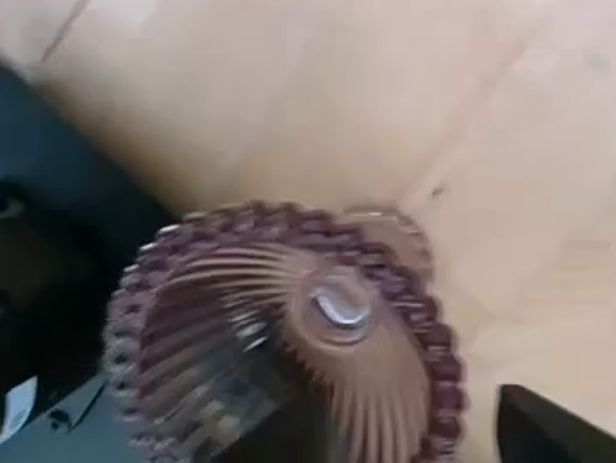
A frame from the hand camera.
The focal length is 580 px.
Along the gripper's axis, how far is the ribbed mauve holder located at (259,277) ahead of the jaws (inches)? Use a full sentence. Along where the gripper points, the separation between its tips and the ribbed mauve holder located at (259,277) is 0.7 inches.
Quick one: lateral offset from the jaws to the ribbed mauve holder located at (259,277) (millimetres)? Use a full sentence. The sideways correction needed to align the end effector with the ribbed mauve holder located at (259,277) is 30 millimetres to the left.
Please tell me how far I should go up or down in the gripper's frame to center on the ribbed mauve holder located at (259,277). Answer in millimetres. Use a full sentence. The TCP, moving up or down in gripper coordinates to center on the ribbed mauve holder located at (259,277), needs to go 21 millimetres up.
